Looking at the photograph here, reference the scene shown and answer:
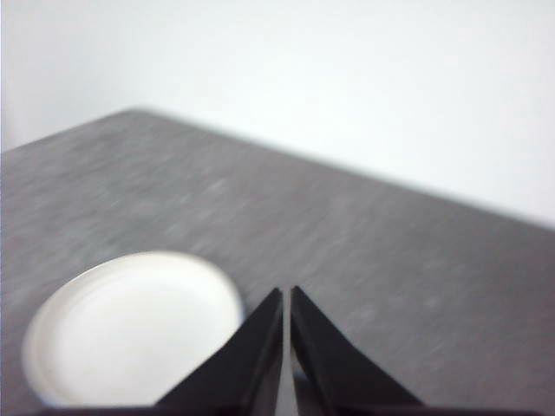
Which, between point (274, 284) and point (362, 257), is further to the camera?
point (362, 257)

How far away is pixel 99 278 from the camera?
495 mm

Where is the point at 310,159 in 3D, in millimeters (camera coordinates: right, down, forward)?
(54, -101, 824)

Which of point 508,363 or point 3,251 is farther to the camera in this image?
point 3,251

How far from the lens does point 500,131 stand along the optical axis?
620 mm

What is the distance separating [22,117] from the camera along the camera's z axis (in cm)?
127.1

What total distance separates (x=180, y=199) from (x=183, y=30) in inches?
15.51

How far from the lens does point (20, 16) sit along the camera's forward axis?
1053 millimetres

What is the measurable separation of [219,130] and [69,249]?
0.46 metres

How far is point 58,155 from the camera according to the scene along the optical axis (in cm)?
78.8

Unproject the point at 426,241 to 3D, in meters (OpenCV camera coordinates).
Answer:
(0.217, 0.053, 0.601)

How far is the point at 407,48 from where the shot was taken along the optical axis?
633 mm

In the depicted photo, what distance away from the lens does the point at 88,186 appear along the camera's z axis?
0.69 m

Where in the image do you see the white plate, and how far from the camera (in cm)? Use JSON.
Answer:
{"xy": [131, 325], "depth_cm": 43.7}

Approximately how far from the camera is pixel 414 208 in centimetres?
68.1

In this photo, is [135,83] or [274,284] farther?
[135,83]

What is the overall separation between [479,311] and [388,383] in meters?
0.48

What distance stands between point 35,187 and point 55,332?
0.36 m
